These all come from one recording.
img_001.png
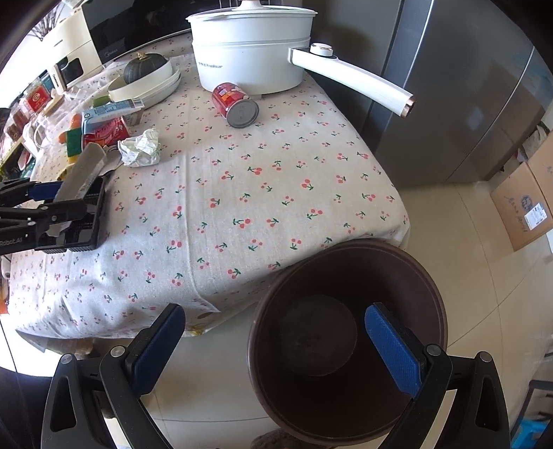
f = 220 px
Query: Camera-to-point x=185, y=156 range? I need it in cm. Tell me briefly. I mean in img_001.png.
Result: Roughly 27.2 cm from the viewpoint.
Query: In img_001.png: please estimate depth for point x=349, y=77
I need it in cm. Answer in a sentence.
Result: The camera is 24.6 cm from point x=349, y=77.
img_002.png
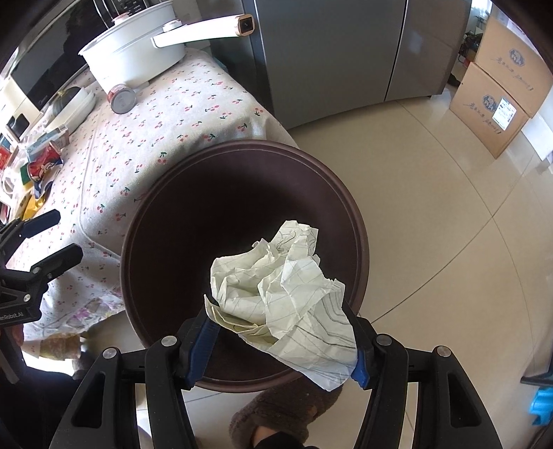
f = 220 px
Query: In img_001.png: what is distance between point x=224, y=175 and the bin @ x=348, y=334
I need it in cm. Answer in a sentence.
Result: They're about 43.6 cm apart.
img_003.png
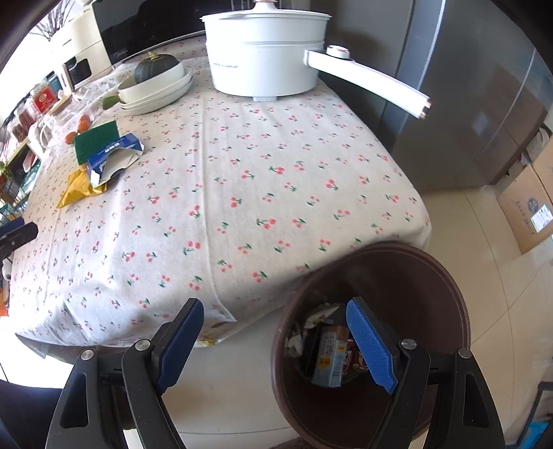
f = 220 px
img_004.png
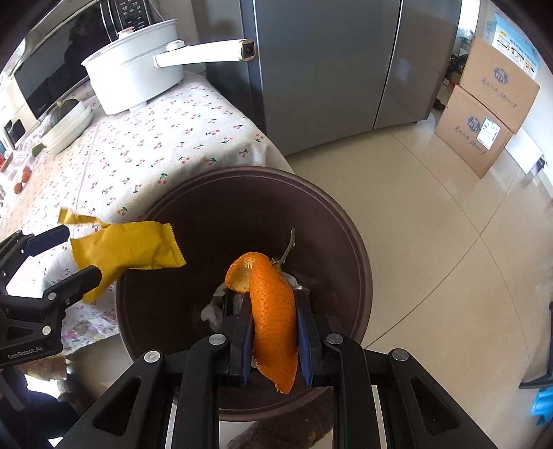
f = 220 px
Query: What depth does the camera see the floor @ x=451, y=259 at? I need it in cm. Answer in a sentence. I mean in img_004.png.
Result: That's 45.9 cm.
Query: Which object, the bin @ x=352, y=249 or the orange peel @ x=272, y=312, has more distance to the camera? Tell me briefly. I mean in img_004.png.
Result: Looks like the bin.
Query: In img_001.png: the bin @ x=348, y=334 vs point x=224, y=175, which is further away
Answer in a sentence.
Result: The more distant is the bin @ x=348, y=334.
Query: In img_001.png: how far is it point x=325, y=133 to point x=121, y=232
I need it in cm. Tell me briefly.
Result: Looks like 31.0 cm.
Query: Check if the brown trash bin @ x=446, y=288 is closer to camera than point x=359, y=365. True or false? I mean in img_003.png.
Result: true
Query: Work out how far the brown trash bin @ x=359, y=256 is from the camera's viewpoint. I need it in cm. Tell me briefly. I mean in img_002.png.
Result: Maybe 17.4 cm.
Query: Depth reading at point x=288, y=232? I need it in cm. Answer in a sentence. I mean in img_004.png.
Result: It's 29.5 cm away.
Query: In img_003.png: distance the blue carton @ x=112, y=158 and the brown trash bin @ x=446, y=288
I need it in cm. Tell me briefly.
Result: Just about 50.7 cm.
